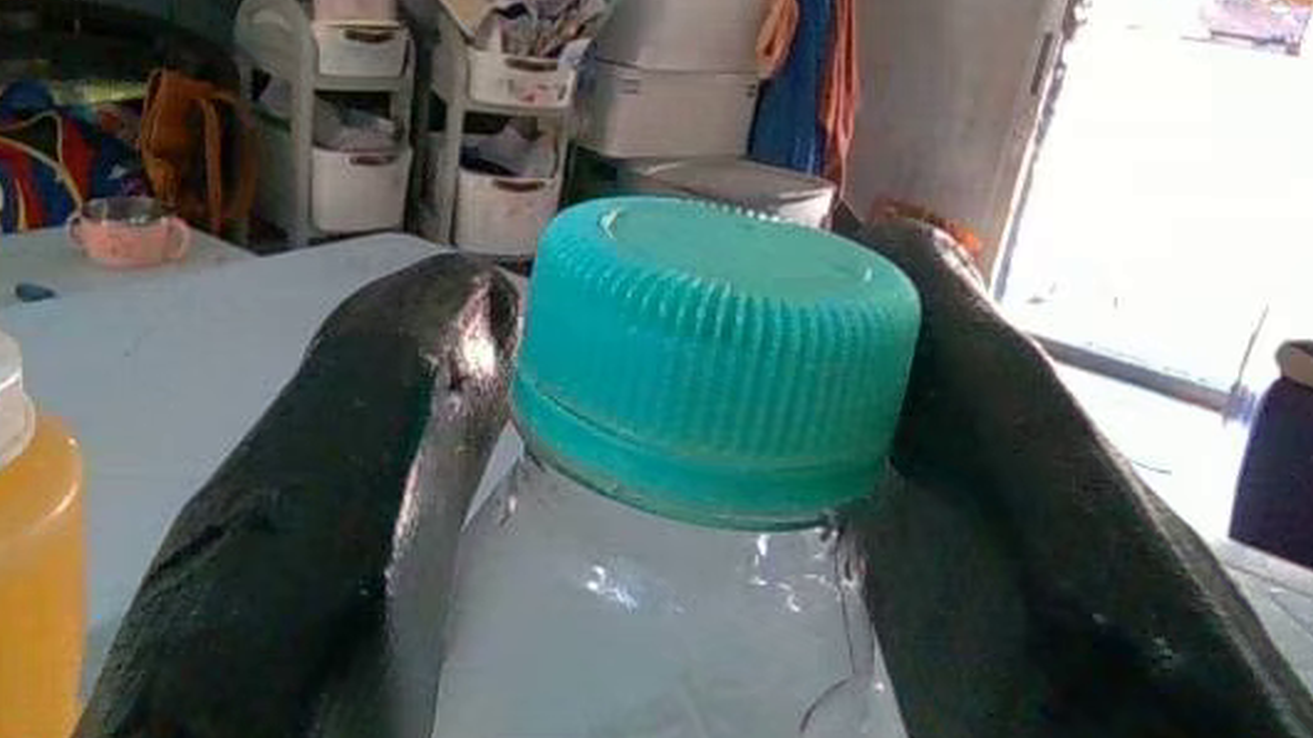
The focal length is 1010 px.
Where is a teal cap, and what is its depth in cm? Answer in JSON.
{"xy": [719, 347], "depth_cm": 6.7}
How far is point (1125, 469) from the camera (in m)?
0.064
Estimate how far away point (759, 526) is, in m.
0.072
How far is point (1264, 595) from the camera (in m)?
0.460
